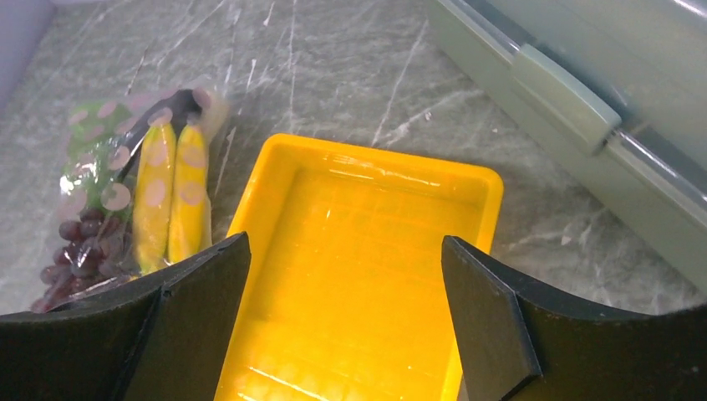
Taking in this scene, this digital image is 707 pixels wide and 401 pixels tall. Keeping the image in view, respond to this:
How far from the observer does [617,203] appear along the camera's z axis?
1.005 ft

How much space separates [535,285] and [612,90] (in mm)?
222

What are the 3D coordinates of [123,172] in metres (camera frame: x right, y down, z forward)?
(-0.228, -0.028, 0.360)

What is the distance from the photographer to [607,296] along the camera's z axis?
1.026 feet

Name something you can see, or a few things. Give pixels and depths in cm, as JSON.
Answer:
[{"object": "bananas", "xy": [170, 200], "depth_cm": 35.7}]

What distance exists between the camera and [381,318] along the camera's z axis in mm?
359

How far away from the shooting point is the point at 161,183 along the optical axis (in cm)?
35.6

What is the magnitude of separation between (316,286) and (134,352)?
0.319 metres

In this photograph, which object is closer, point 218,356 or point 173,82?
point 218,356

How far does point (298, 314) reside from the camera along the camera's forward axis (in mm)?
383

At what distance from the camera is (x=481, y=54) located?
341 mm

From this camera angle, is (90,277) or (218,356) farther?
(90,277)

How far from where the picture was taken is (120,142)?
37.1 centimetres

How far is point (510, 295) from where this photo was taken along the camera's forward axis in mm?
82

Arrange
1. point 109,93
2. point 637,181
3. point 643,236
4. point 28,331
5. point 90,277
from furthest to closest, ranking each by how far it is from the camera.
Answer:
point 109,93, point 90,277, point 643,236, point 637,181, point 28,331

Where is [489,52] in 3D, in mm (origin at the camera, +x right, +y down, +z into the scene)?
(123, -134, 324)

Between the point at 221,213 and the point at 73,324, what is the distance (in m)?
0.414
